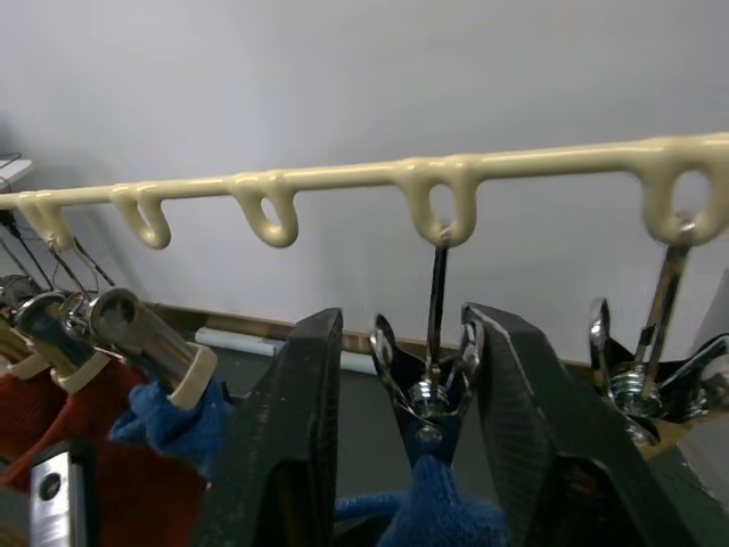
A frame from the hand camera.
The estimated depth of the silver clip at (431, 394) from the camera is 9.9 cm.
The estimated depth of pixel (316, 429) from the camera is 6.3 cm.
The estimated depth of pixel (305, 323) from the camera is 9.1 cm.
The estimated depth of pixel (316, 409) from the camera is 6.6 cm.
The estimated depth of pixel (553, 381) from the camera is 7.0 cm.
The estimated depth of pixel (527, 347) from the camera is 7.8 cm.
